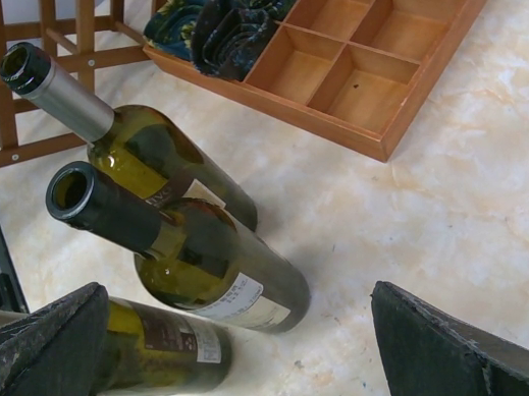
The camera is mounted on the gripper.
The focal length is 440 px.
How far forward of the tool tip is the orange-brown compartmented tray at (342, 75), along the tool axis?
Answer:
approx. 13.7 inches
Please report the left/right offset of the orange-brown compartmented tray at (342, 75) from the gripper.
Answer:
4.0 inches to the right
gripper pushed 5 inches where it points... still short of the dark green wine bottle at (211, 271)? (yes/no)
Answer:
no
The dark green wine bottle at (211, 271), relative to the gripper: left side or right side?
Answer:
left
